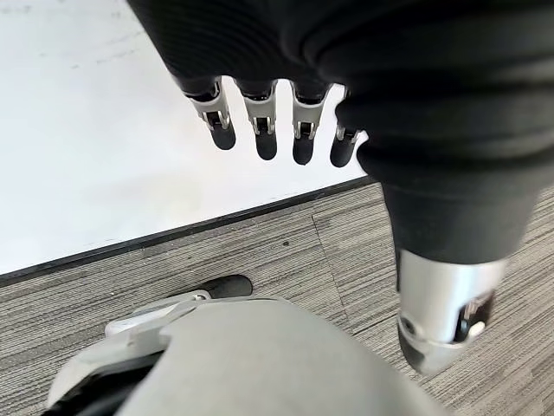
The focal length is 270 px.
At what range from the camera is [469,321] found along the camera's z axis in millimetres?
63

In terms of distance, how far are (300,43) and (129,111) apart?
0.321 metres

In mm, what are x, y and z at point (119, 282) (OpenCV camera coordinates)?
(-323, 116, 543)

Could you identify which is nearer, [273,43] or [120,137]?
[273,43]

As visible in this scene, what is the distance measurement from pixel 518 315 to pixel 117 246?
1075mm

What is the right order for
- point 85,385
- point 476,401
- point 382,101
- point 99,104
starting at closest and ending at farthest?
1. point 382,101
2. point 85,385
3. point 99,104
4. point 476,401

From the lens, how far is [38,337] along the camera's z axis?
496 mm

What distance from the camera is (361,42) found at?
4.4cm

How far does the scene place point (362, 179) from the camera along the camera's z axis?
69.2 centimetres

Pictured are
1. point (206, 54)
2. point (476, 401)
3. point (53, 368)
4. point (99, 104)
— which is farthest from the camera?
point (476, 401)

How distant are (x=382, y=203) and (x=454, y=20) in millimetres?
738

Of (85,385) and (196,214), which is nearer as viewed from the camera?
(85,385)

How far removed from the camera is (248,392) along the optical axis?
7.9 cm

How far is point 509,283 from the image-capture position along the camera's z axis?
807 mm

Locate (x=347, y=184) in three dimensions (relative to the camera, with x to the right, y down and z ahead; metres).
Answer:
(0.164, -0.099, 0.682)

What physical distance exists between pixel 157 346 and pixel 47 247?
50.5 cm

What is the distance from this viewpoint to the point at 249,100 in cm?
14.5

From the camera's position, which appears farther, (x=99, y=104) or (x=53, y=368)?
(x=53, y=368)

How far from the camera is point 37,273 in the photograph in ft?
1.664

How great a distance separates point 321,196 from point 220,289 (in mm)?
330

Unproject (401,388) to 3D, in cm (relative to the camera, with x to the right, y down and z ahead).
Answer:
(3.9, 5.4, 8.9)

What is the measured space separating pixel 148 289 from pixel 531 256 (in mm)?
1097

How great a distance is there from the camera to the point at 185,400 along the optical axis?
0.255 feet
